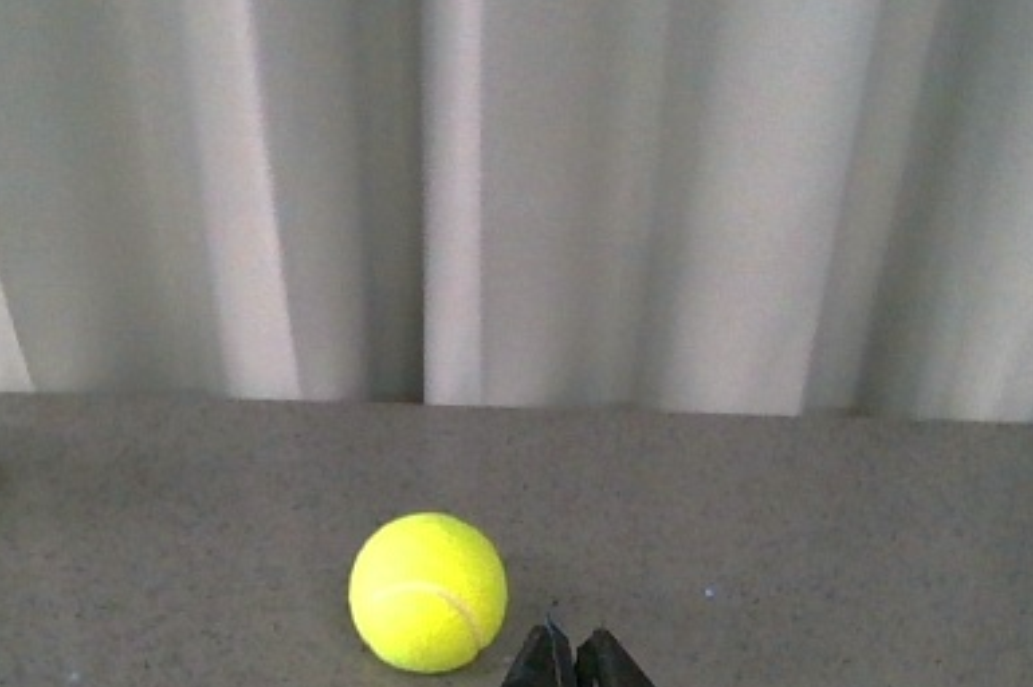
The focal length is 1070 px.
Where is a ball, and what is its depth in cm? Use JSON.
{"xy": [425, 578], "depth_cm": 43.3}
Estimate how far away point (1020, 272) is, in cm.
61.2
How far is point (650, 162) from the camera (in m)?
0.61
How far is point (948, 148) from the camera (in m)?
0.61
